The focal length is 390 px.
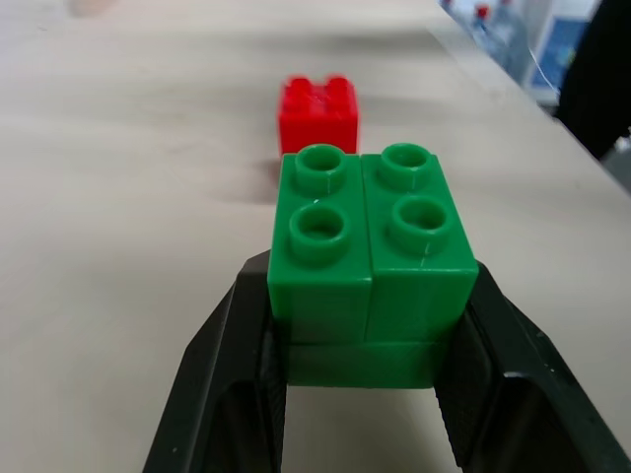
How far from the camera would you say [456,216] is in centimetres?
7.2

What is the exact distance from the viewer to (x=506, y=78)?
0.281 meters

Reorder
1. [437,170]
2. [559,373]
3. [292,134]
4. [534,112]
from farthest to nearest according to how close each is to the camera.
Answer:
[534,112], [292,134], [437,170], [559,373]

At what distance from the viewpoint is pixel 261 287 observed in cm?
7.4

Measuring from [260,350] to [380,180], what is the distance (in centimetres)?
4.1

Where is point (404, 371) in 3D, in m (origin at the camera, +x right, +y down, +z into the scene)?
(0.017, 0.027, 0.076)

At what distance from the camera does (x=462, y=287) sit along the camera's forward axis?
64mm

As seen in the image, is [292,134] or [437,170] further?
[292,134]

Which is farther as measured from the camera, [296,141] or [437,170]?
[296,141]

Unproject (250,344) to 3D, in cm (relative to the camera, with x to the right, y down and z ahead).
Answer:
(-1.0, 1.7, 6.1)

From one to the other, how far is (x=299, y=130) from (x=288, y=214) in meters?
0.083

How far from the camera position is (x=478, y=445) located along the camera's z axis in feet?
0.210

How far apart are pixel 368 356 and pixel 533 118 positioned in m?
0.225

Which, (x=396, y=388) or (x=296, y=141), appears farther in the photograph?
(x=296, y=141)

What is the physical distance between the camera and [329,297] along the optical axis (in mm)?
64

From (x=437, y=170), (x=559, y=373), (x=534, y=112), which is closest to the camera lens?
(x=559, y=373)

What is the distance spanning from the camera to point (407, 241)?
0.064 metres

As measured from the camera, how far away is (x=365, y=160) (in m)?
0.084

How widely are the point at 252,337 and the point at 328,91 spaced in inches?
4.94

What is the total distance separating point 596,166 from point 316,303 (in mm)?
200

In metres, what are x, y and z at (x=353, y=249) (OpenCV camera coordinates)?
(0.006, 0.002, 0.066)

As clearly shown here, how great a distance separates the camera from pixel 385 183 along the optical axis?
0.256 ft
